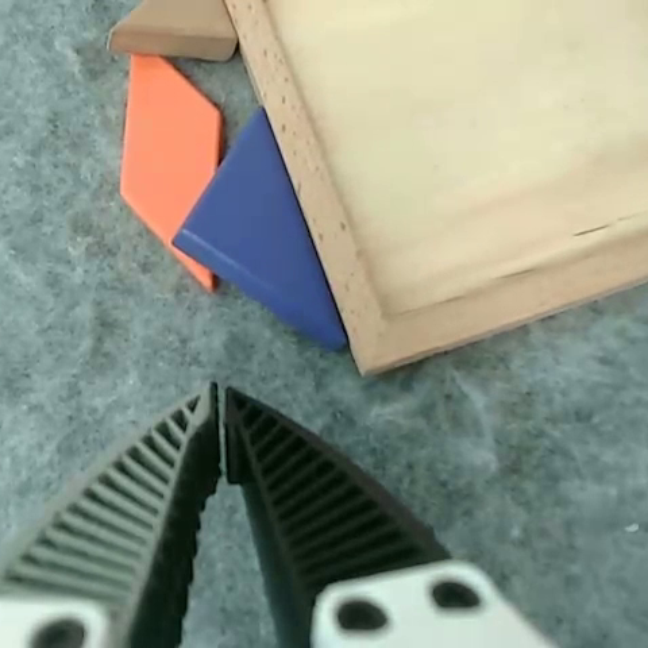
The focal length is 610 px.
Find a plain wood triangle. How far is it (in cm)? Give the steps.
Location: (176, 27)
Edges: (111, 31), (234, 31)
Apparent span = 234 - 111 = 123 px
Physical span ≈ 3.0 cm
Depth = focal length · physical span / apparent span = 610 · 3.0 / 123 = 14.9 cm
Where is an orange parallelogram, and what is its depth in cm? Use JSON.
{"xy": [168, 154], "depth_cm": 14.9}
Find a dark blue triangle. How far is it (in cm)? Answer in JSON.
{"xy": [257, 230], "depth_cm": 13.6}
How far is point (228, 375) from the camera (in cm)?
13.9
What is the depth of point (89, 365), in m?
0.140
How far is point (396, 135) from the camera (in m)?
0.144
